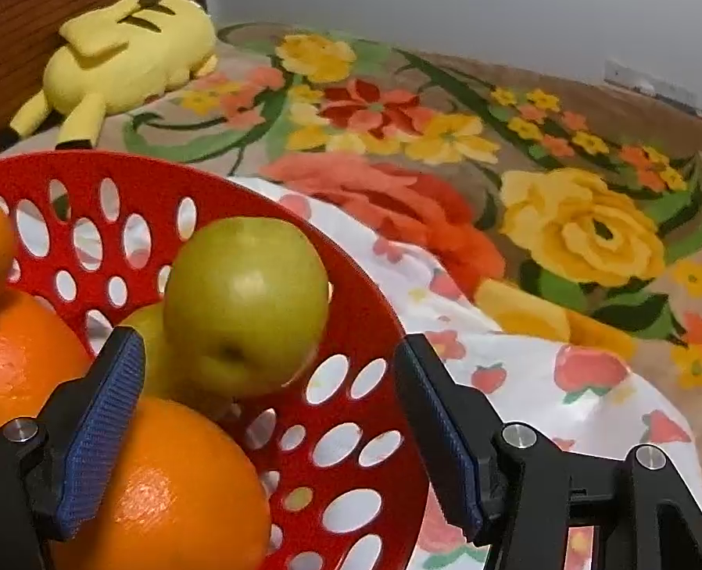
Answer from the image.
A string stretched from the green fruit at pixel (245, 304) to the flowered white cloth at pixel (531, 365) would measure 360 millimeters.
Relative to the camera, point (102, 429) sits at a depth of 85 millimeters.
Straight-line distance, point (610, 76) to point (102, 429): 2018 millimeters.
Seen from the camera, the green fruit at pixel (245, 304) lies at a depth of 137 millimeters.
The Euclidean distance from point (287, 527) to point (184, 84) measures 950 millimeters.
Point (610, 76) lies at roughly 1574 millimeters from the camera.
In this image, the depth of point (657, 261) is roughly 680 millimeters.
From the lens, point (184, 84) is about 894 millimeters away.
